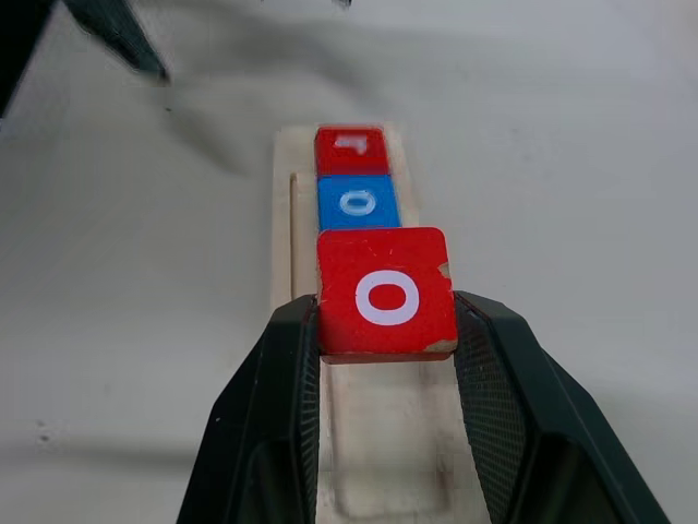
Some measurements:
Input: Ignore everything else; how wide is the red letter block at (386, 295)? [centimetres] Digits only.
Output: 2.9
